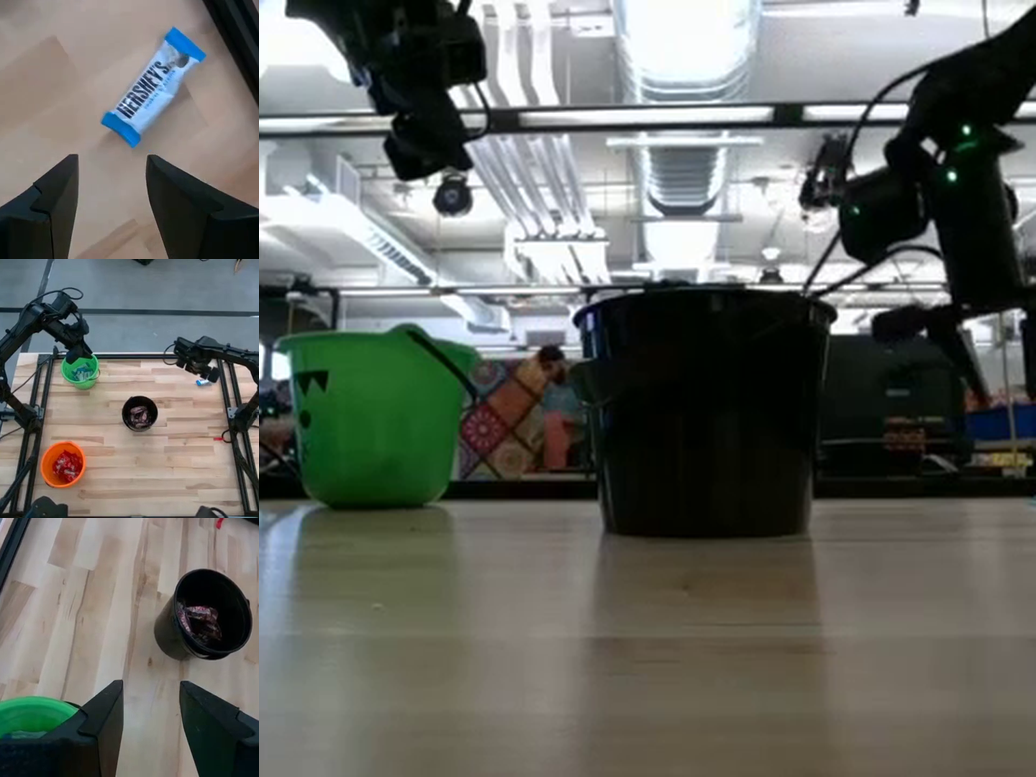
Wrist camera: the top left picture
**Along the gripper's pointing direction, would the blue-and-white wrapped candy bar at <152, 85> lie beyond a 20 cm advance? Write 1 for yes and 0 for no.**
0

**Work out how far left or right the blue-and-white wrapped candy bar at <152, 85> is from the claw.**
1.3 in right, approximately.

